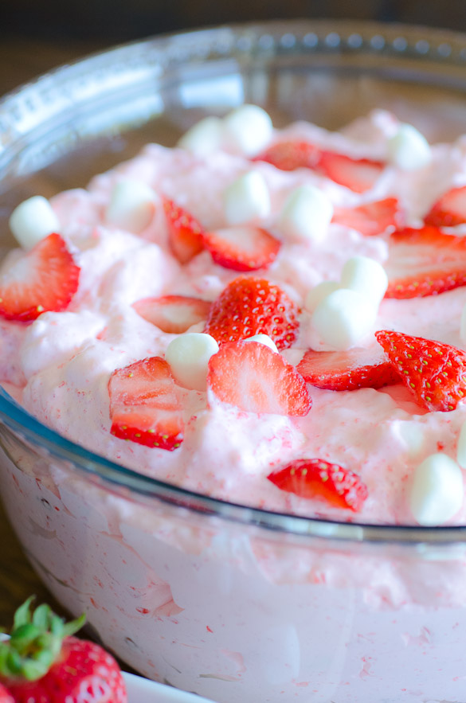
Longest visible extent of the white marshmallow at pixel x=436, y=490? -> 1.6 cm
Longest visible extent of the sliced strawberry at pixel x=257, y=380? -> 2.5 cm
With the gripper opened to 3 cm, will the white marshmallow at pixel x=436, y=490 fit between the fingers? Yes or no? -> yes
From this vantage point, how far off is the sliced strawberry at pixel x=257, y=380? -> 27.7 cm
